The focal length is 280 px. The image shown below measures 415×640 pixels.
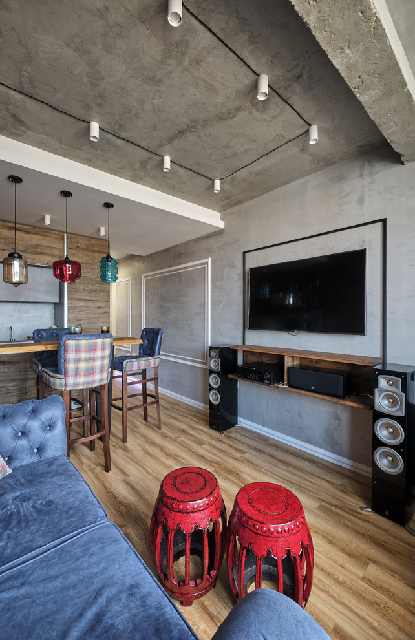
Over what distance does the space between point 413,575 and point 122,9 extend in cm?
321

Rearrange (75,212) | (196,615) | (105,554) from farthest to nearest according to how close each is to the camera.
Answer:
(75,212) > (196,615) > (105,554)

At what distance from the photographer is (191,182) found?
117 inches

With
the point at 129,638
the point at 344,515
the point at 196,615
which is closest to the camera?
the point at 129,638

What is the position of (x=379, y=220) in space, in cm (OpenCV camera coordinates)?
(142, -82, 229)

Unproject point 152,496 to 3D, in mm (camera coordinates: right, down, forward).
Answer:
(-409, 1309, 2059)

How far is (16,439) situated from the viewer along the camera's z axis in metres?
1.58

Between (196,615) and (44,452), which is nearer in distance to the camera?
(196,615)

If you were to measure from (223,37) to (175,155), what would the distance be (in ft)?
3.55

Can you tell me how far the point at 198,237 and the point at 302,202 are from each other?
1.71 meters

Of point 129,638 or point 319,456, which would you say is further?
point 319,456

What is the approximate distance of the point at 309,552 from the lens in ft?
3.90

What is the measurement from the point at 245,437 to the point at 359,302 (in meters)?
1.88

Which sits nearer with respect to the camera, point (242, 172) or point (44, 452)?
point (44, 452)

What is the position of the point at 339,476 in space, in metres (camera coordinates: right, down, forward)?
(1.13, 1.34, 2.38)

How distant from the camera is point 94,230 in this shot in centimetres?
387

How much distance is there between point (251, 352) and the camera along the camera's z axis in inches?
132

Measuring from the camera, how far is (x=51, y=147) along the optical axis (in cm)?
231

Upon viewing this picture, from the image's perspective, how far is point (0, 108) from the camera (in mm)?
1896

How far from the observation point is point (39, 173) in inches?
90.7

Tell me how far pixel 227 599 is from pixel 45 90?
9.98 ft

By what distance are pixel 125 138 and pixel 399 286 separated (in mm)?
2478

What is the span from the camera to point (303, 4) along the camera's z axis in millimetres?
1091
